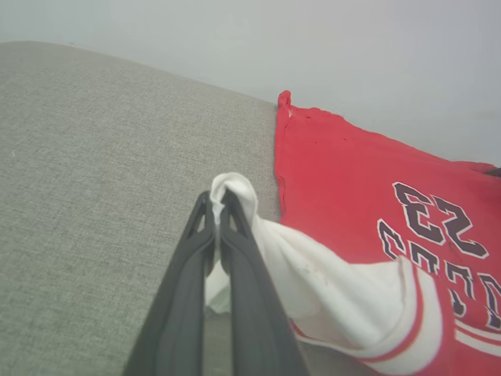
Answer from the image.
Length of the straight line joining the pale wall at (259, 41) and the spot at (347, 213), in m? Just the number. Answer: 0.392
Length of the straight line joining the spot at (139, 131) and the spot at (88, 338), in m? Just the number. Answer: 0.174
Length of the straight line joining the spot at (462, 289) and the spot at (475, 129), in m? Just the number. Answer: 0.549
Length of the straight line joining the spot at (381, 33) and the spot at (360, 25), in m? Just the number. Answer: 0.042
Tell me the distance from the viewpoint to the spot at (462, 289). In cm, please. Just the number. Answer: 22.2
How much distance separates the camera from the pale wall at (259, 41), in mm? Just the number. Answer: 482
